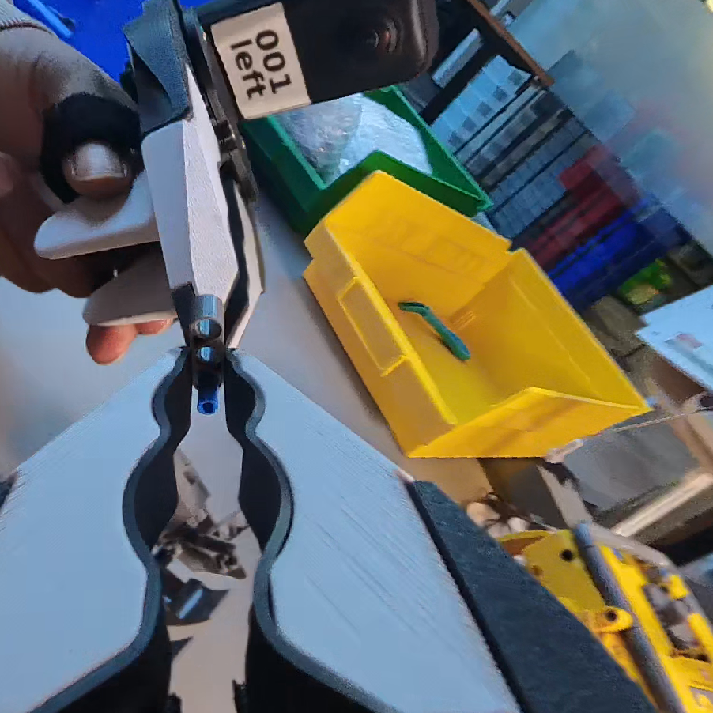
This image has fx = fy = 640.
Can you measure the surface at (537, 618) to the grey beam located at (204, 328)?
Answer:
9.6 cm
Find the distance between the grey beam located at (204, 328) and the camera.
Answer:
14.7 cm
How long would a straight line from the surface at (12, 402) to the surface at (96, 30) be?
Answer:
29.3 cm
If I'm looking through this camera, how far away is the surface at (390, 407)?
Answer:
48.5 cm
I want to know how far the surface at (537, 618) is from the camera.
Answer:
7.8 cm
How far into the scene is the surface at (96, 30), counting from the camera?
Answer:
42.2 cm
The surface at (84, 273) and the surface at (150, 424): which is further from the camera?
Answer:
the surface at (84, 273)
At what distance from the camera does the surface at (12, 402) appear?
Answer:
25.1 cm
